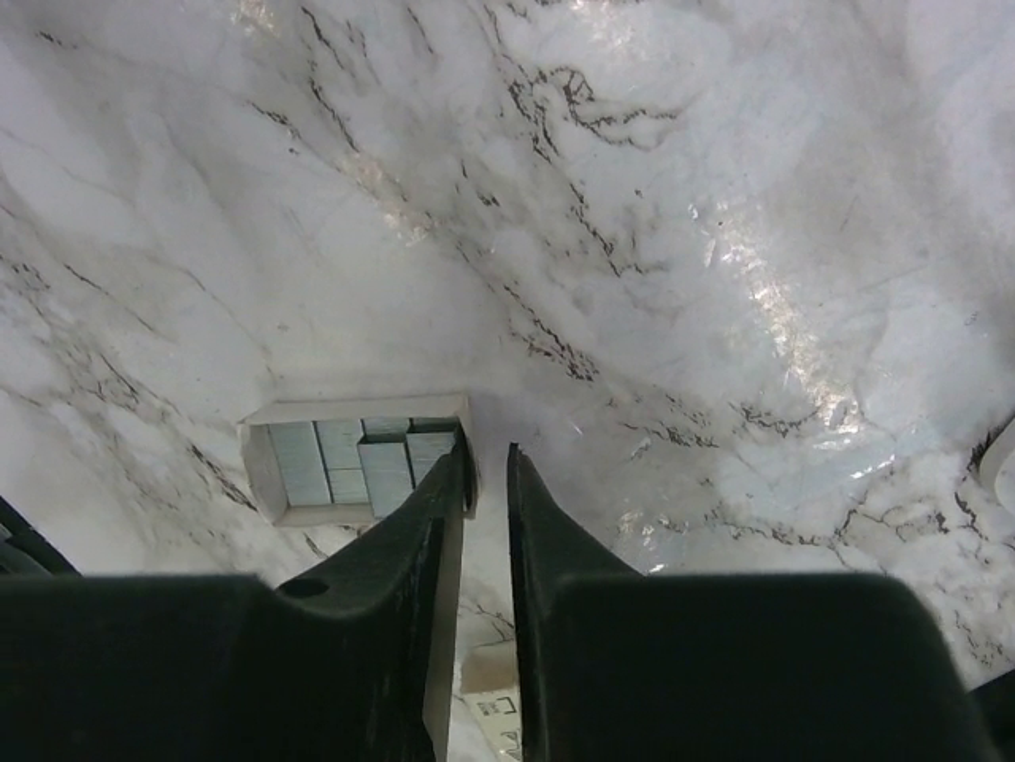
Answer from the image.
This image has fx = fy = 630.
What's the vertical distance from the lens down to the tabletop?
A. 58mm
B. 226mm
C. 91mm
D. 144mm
D. 144mm

